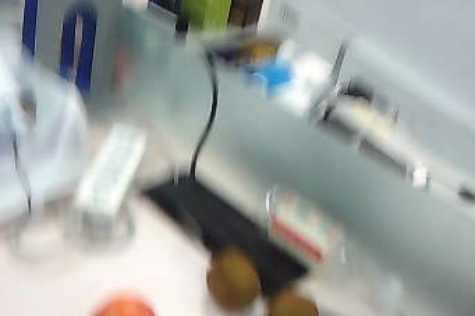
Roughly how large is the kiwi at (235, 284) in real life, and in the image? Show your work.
True size ≈ 7.2 cm
Endpoints: (216, 255), (249, 305)
Size in the image = √((249 - 216)² + (305 - 255)²) = 60 px
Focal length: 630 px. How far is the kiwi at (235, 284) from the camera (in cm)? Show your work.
Depth = focal length × true size / size in the image = 630 × 7.2 / 60 = 75.6 cm
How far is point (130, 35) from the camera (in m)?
1.06
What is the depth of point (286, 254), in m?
0.84
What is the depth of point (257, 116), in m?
0.91
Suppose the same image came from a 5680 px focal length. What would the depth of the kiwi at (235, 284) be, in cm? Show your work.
Depth = focal length × true size / size in the image = 5680 × 7.2 / 60 = 681.6 cm
